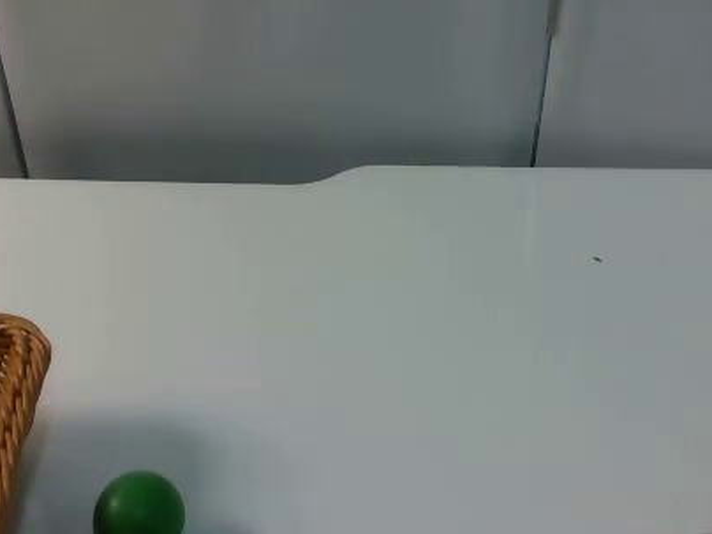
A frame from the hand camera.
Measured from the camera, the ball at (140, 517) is 49.0 centimetres away.
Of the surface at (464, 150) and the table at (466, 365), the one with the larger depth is the surface at (464, 150).
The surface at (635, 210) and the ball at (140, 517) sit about 42.6 centimetres from each other.
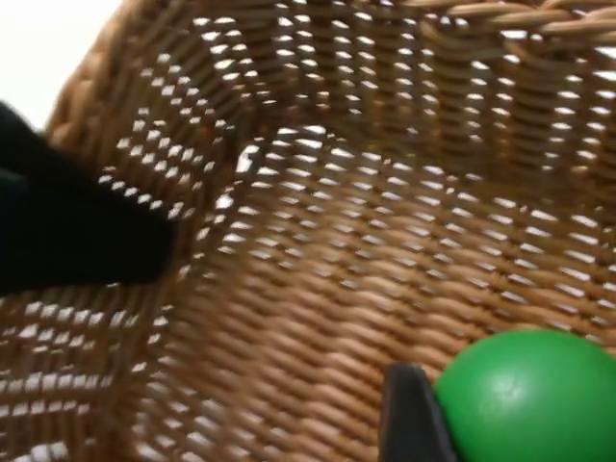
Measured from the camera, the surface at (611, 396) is 9.8 centimetres away.
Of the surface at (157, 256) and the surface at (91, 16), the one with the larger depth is the surface at (91, 16).
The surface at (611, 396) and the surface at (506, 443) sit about 1.9 centimetres from each other.
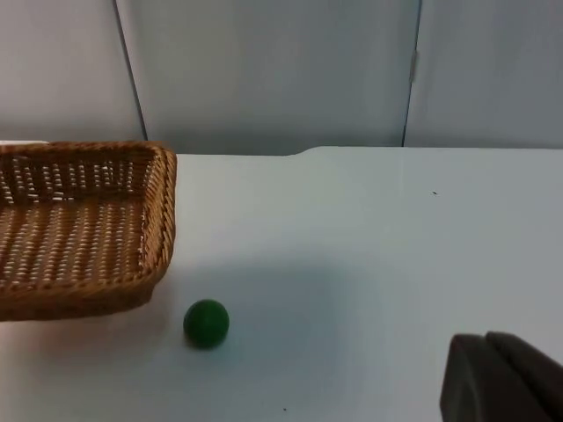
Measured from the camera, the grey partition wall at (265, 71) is 77.5 centimetres away.
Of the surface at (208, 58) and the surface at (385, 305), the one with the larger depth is the surface at (208, 58).
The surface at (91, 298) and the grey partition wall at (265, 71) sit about 46.2 centimetres from each other.
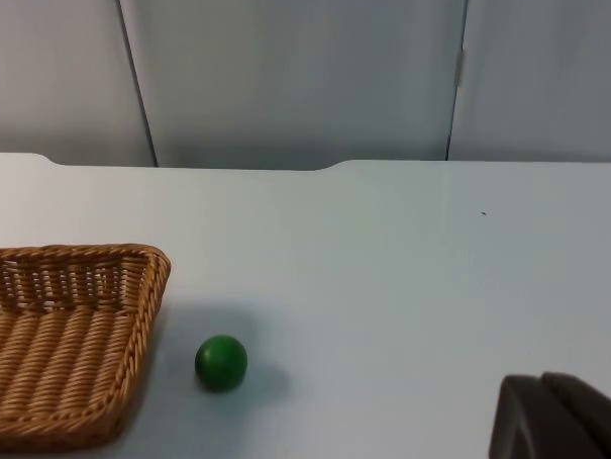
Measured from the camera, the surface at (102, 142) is 87.6 centimetres away.
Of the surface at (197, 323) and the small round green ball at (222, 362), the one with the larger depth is the surface at (197, 323).
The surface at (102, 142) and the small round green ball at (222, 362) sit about 49.4 centimetres from each other.
